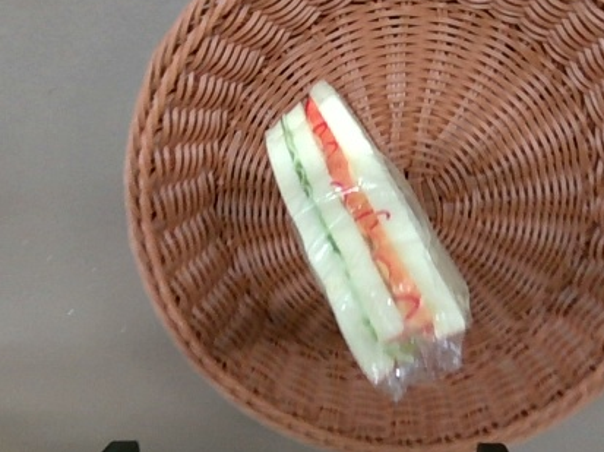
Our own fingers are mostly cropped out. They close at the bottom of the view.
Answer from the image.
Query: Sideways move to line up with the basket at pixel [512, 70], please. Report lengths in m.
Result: Right 0.097 m
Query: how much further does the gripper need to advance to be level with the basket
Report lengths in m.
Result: Roughly 0.163 m
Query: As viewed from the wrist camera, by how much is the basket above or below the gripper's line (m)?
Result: Up 0.133 m
